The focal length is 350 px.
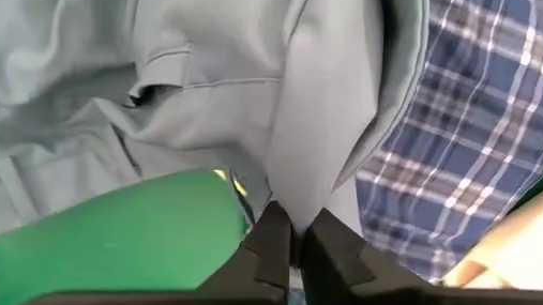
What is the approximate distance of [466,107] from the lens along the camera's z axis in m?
0.237

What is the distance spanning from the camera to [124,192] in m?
0.306

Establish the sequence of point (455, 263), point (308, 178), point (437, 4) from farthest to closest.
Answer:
point (455, 263) > point (437, 4) > point (308, 178)

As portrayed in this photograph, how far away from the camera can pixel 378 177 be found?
249 millimetres

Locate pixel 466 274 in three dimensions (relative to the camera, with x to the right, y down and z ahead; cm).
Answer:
(20.7, 13.0, 36.9)

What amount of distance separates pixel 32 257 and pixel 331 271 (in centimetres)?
32.5

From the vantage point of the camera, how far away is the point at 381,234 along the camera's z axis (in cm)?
26.1

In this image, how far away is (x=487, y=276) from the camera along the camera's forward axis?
0.365 m

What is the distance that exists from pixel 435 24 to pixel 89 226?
0.314 meters

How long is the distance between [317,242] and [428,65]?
19.5 cm

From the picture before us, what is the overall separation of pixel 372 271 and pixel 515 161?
0.255 metres

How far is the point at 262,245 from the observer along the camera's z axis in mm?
71

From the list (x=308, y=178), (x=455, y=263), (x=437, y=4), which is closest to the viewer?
(x=308, y=178)

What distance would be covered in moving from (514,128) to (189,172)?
0.844ft

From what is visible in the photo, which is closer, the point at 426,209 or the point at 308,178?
the point at 308,178

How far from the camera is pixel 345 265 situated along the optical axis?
0.065 meters

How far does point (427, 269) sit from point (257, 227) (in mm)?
242

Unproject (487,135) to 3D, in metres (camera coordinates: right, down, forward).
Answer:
(0.151, -0.012, 0.245)

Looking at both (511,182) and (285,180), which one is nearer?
(285,180)

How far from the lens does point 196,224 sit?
1.058ft

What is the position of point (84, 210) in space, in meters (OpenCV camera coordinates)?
(-0.166, 0.051, 0.300)

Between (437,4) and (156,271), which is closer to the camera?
(437,4)

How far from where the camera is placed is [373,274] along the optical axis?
2.38 inches
